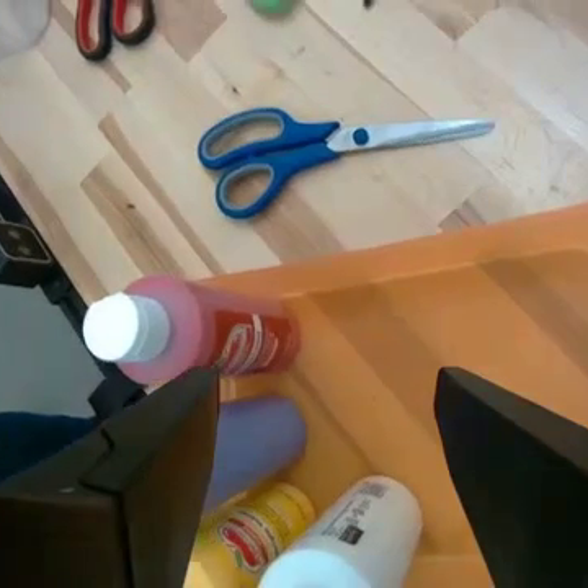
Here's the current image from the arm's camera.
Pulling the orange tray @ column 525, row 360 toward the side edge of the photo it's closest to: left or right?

right

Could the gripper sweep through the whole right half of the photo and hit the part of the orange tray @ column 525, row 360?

yes

